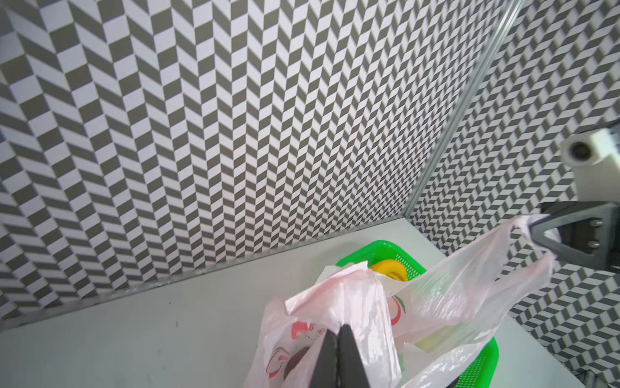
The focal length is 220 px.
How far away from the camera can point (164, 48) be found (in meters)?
0.330

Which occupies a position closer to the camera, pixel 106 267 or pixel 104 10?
pixel 104 10

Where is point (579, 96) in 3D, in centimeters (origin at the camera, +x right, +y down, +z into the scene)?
(62.9, -28.4, 56.0)

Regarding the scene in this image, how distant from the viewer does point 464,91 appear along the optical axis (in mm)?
747

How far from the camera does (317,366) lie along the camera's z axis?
6.8cm

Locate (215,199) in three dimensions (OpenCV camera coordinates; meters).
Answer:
(-0.278, -0.027, 0.512)

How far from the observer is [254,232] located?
631mm

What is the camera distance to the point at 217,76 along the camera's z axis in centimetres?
38.2

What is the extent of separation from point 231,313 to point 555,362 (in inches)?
35.52

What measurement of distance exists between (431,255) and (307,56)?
0.742 metres

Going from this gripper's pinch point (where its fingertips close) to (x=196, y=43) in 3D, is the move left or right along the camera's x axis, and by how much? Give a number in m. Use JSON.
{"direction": "left", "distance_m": 0.216}

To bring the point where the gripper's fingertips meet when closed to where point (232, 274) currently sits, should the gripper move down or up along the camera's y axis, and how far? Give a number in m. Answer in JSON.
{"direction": "down", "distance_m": 0.106}

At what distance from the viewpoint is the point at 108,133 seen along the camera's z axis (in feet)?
1.154

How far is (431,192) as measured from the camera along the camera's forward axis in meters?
0.922

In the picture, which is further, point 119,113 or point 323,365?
point 119,113

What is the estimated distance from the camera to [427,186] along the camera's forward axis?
0.934 meters

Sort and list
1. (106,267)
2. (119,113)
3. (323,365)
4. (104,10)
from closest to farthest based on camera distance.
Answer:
(323,365), (104,10), (119,113), (106,267)

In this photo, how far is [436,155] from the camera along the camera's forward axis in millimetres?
873

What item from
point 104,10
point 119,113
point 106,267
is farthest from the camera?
point 106,267

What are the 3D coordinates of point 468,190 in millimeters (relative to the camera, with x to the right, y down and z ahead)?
(497, -77, 808)

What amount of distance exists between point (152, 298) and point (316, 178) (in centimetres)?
47.2

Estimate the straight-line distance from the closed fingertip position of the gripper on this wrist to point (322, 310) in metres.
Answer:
0.011

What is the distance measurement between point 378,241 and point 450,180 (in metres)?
0.421

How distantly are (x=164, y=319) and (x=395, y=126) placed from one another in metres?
0.758

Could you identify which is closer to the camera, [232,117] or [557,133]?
[232,117]

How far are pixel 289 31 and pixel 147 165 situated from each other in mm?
350

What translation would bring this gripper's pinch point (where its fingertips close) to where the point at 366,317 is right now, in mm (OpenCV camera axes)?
(16, -5, 8)
